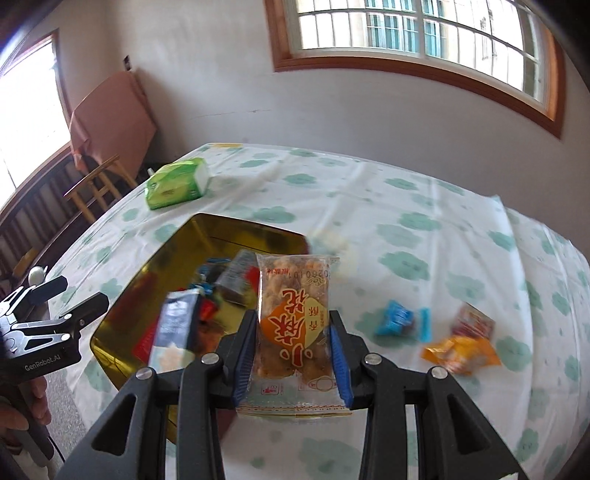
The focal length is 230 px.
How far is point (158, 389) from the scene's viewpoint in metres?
0.062

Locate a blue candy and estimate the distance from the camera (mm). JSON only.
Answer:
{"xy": [402, 319], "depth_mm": 190}

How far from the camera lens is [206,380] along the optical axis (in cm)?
6.5

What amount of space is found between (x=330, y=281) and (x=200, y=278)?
155mm

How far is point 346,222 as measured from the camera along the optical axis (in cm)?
32.7

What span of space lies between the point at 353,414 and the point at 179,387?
162 millimetres

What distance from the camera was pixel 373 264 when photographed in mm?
269

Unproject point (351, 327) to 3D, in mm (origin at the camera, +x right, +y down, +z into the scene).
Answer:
(63, 74, 218)

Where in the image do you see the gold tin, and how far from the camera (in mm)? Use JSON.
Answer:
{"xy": [162, 251], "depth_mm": 262}

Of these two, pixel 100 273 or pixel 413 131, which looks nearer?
pixel 100 273

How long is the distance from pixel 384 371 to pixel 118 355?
0.985 ft

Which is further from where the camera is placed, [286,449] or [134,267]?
[134,267]

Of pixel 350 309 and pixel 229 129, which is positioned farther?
pixel 229 129

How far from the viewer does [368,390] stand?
0.065 meters

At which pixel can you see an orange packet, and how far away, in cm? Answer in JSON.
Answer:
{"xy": [463, 353], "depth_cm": 14.1}

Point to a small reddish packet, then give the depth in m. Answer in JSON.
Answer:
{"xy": [474, 321], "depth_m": 0.170}

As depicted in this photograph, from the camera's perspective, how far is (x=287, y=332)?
107 mm

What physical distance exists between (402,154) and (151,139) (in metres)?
2.179

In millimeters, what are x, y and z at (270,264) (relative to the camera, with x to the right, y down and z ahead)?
(-11, 5, 127)

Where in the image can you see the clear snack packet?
(293, 318)

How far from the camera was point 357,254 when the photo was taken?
0.283m

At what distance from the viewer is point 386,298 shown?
0.234 metres
